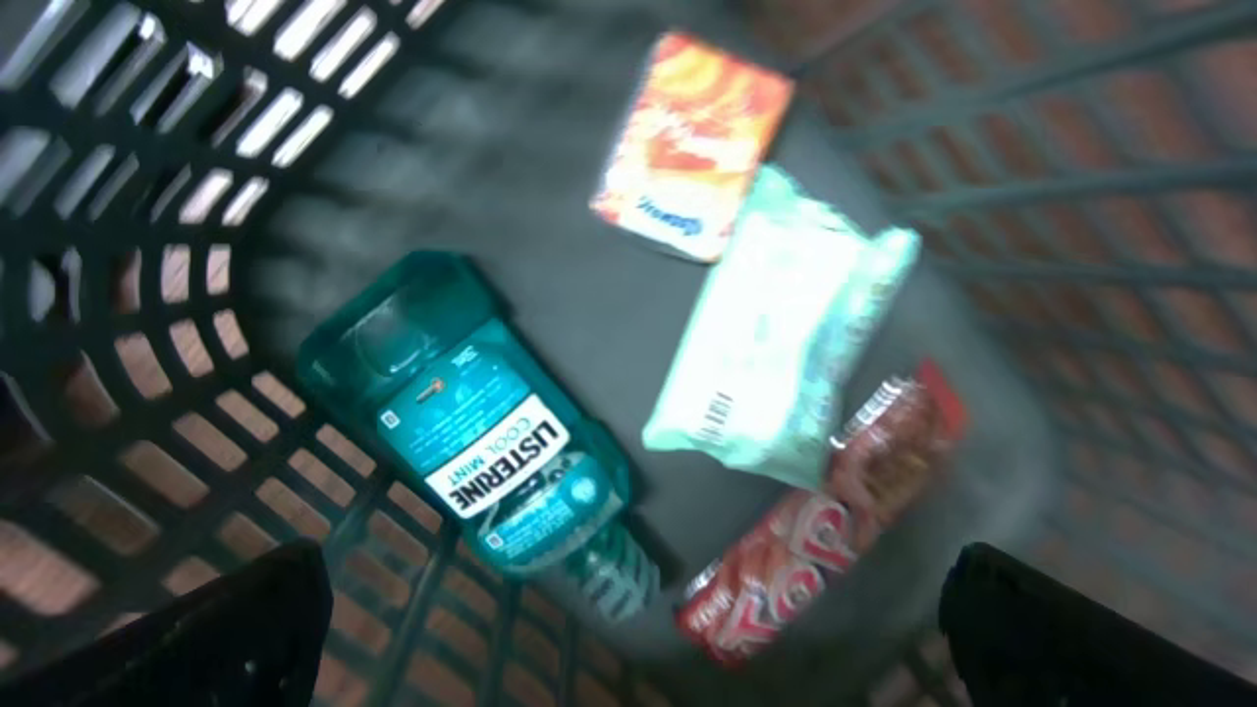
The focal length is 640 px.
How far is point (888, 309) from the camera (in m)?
0.290
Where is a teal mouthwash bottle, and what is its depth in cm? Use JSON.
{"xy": [417, 366], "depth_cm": 24.4}
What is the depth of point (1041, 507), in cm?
32.3
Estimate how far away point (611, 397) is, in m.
0.286
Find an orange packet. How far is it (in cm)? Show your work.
Position in the image: (713, 99)
Opposite edges: (651, 239), (729, 56)
Span in the image = √((729 - 651)² + (239 - 56)²) = 199 px
True span ≈ 7.6 cm
Depth = focal length × true span / span in the image = 640 × 7.6 / 199 = 24.4 cm
